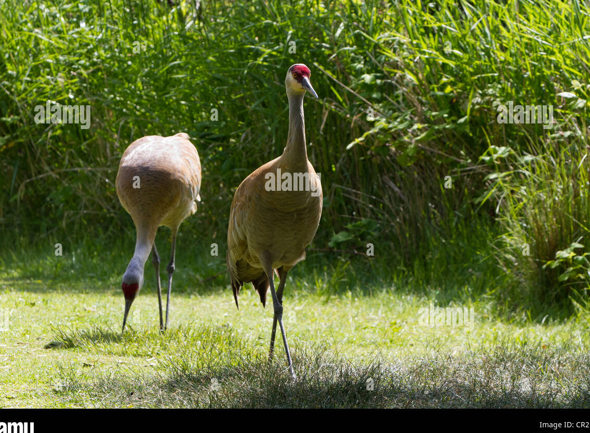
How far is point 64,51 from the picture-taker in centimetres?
1947

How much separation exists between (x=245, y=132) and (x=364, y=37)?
1.91m

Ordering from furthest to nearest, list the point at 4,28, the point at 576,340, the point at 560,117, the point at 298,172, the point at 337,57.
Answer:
the point at 4,28, the point at 337,57, the point at 560,117, the point at 576,340, the point at 298,172

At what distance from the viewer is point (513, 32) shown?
566 inches

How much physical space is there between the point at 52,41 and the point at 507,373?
10.9 metres

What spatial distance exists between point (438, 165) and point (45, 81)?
233 inches

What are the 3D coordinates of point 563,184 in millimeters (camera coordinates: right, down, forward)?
(2180, -262, 12955)

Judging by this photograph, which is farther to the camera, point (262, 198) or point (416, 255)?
point (416, 255)

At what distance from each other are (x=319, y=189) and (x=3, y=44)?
10653 millimetres

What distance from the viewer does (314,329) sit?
12803 millimetres

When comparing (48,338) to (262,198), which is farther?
(48,338)

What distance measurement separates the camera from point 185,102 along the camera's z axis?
1804cm

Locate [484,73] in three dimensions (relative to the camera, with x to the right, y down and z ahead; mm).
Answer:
(1756, -1330, 14784)

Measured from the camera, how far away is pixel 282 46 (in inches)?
645

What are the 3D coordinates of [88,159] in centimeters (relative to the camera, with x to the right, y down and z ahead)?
(-256, -70, 1973)

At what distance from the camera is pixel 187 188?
527 inches

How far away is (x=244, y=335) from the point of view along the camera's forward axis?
12.4 m

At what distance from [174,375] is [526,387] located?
79.3 inches

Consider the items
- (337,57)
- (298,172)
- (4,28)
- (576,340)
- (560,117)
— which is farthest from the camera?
(4,28)

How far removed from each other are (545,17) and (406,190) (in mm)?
2376

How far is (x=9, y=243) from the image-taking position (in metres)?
19.5

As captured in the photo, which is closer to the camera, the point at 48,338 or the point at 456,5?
the point at 48,338

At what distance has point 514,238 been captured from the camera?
13.3 meters
